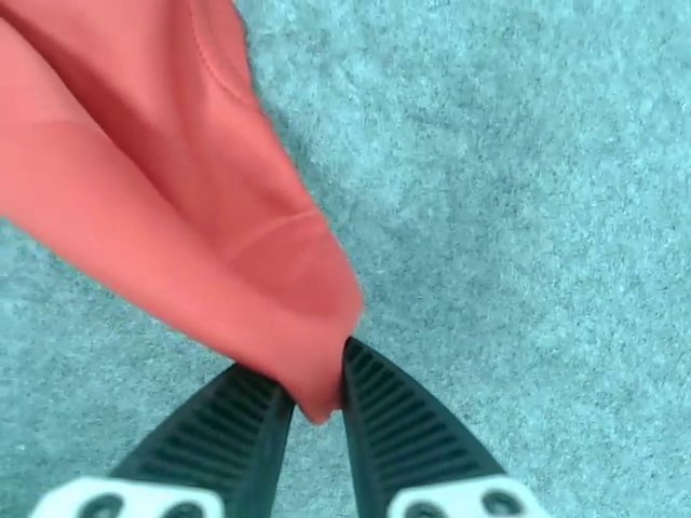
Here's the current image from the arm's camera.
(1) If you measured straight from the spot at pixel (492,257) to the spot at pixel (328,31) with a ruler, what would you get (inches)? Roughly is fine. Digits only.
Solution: 5
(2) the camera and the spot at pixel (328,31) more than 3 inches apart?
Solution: Yes.
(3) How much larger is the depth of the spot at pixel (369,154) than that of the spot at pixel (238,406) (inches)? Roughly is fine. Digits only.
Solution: 4
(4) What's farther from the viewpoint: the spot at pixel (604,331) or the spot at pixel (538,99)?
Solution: spot at pixel (604,331)
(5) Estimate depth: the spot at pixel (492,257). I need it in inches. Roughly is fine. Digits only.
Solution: 9
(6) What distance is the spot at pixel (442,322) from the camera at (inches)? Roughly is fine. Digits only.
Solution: 9
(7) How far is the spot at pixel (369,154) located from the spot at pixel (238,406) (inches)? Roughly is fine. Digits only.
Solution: 5
